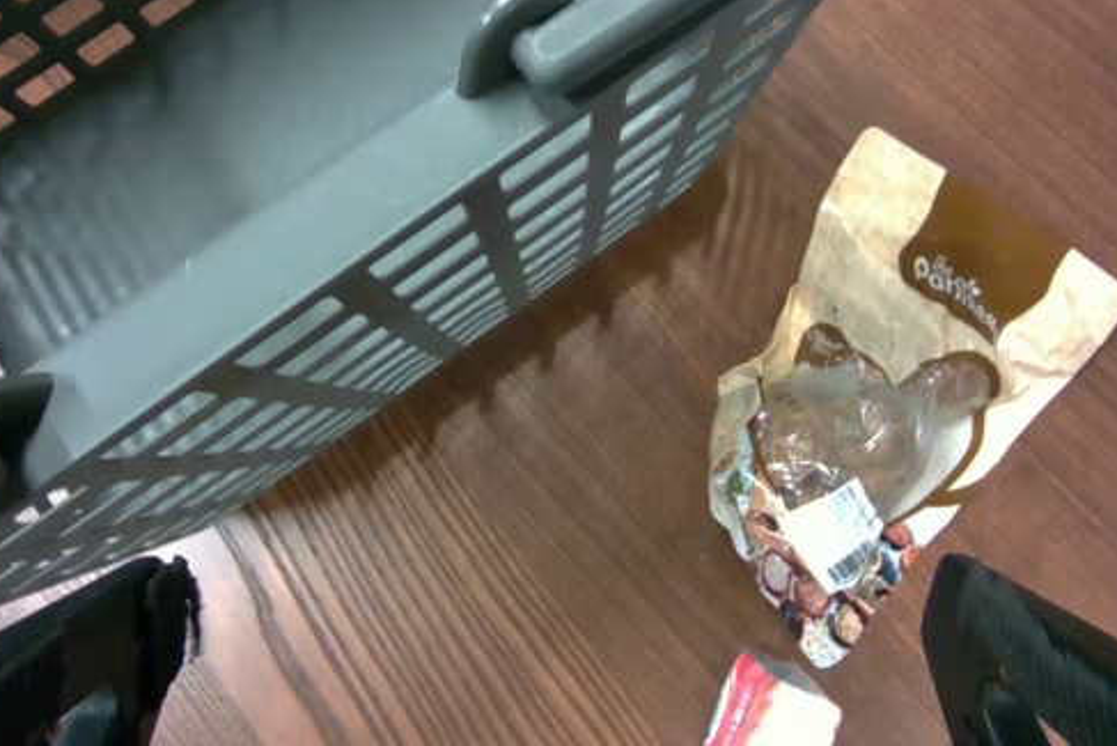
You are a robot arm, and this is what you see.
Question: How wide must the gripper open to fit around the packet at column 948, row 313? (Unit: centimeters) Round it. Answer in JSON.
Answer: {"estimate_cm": 12}

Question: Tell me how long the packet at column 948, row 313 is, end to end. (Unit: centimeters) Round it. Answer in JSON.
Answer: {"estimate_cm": 20}

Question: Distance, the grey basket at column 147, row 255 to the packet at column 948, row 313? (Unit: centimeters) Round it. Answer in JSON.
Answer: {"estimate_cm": 39}

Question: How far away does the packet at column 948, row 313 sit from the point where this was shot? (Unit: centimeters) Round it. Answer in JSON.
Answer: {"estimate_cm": 33}

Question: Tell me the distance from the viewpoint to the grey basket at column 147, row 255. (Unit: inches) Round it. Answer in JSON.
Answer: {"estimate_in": 15}

